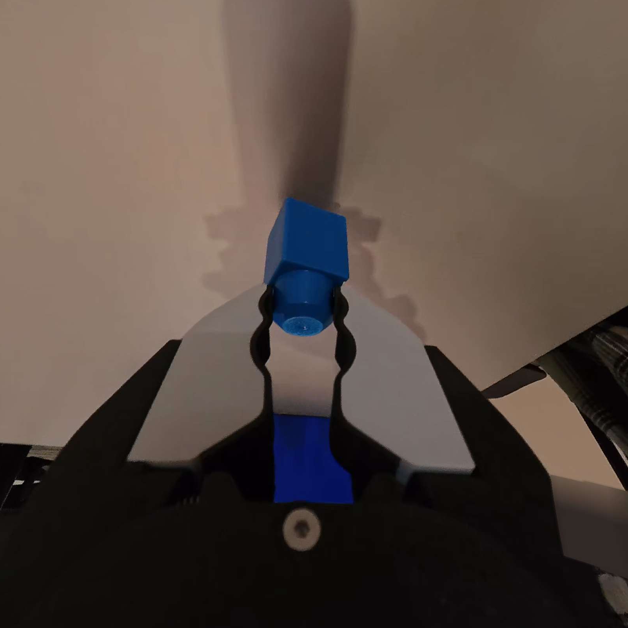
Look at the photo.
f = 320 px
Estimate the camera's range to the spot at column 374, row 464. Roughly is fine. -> around 7 centimetres
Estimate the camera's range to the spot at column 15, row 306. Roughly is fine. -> around 23 centimetres
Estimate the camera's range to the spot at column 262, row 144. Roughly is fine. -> around 15 centimetres
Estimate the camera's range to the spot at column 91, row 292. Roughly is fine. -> around 22 centimetres
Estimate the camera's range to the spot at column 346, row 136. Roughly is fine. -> around 15 centimetres
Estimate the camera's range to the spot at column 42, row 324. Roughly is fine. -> around 25 centimetres
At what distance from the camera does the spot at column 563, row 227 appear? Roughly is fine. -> around 19 centimetres
